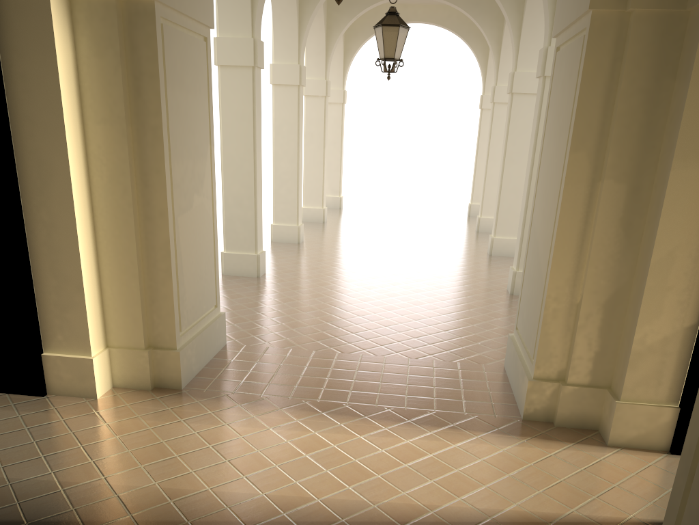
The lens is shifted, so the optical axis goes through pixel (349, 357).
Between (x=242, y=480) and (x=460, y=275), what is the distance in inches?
333

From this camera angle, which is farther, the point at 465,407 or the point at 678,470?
the point at 465,407

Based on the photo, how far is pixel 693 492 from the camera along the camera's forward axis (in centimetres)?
249

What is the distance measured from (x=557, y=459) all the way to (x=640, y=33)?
11.4 feet

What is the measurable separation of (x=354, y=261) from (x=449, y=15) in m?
11.5

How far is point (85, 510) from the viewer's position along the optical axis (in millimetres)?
4253

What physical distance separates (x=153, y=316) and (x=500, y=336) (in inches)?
187

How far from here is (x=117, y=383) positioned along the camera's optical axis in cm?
624

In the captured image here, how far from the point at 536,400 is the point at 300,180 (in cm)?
1019

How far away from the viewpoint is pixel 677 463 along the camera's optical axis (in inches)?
206

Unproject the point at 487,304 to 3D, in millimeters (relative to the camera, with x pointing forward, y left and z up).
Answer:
(10032, -2320, 896)

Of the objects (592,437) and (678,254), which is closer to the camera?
(678,254)

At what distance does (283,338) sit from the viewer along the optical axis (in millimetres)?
7948

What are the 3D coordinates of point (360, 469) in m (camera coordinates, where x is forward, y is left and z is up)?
(4.92, -0.09, -0.92)

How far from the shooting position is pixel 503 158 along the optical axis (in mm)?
13592

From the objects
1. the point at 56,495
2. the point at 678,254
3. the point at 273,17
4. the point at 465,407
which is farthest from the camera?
the point at 273,17

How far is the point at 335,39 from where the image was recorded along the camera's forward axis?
654 inches

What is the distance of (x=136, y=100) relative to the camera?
5371mm

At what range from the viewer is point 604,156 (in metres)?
5.07

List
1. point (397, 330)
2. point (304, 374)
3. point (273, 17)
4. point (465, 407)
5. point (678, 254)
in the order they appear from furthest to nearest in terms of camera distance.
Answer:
point (273, 17) → point (397, 330) → point (304, 374) → point (465, 407) → point (678, 254)

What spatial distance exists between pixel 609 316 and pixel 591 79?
2.01 m

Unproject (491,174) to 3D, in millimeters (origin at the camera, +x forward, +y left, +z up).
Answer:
(17310, -4101, 5302)

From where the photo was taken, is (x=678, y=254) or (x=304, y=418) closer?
(x=678, y=254)
